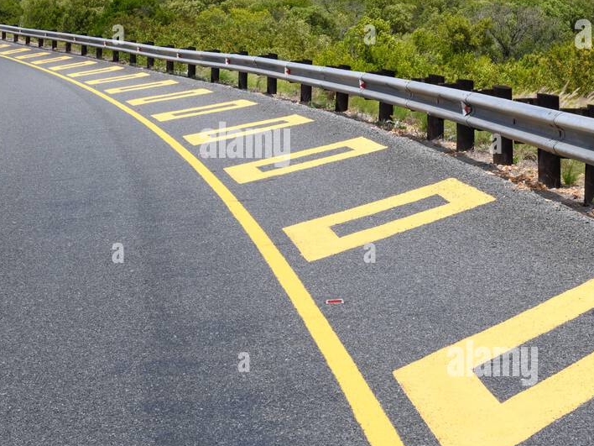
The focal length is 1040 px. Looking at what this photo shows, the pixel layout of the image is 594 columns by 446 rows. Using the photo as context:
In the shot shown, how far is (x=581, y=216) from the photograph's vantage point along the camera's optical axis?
907 centimetres

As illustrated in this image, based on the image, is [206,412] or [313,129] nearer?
[206,412]

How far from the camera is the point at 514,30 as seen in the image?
5263cm

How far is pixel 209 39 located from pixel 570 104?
1811cm

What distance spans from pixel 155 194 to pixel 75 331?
14.8ft

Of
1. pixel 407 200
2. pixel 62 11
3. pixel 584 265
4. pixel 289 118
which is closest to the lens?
pixel 584 265

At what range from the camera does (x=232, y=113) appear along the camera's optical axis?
17614mm

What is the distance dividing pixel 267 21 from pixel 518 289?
49.2 metres

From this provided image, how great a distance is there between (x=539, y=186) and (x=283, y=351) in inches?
211

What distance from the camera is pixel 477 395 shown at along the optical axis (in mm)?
5227

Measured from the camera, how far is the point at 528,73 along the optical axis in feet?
74.8

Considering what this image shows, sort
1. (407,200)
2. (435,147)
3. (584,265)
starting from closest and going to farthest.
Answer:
(584,265), (407,200), (435,147)

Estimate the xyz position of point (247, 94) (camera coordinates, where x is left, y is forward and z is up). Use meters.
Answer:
(0.98, 20.66, 2.55)

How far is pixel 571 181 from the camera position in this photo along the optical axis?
1073cm

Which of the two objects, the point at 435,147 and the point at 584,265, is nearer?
the point at 584,265

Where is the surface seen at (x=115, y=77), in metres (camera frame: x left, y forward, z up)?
(4.74, 26.97, 3.79)

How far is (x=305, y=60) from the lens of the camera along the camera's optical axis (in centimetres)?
2063

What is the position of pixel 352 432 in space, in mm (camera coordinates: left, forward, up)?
(-247, 4721, -936)

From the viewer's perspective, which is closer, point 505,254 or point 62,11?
point 505,254

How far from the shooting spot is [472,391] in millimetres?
5264

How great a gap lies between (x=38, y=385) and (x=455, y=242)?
3.99m

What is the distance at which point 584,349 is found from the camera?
5806 mm

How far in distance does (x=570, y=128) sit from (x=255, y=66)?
11.9 meters
